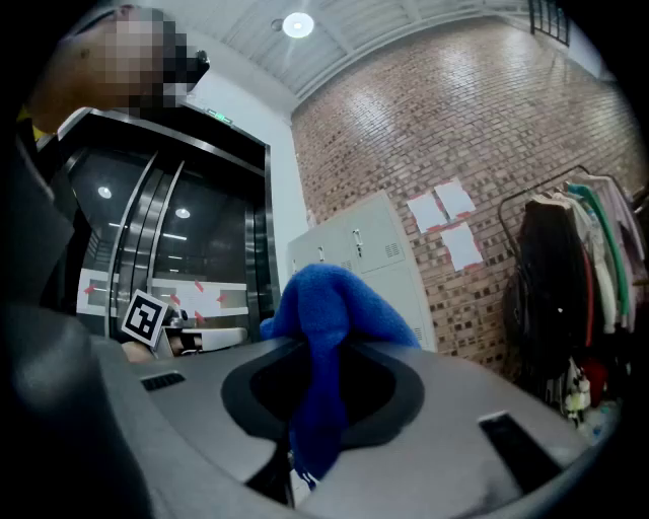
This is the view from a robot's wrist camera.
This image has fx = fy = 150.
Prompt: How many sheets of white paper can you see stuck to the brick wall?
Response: Three

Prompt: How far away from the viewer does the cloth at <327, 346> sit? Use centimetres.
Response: 8.1 cm

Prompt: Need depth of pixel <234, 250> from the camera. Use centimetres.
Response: 117.0 cm

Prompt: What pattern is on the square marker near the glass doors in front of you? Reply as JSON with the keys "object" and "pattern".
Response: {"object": "square marker", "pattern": "black and white blocks"}

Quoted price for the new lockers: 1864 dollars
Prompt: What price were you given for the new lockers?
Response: 1864 dollars

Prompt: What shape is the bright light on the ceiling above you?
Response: Round

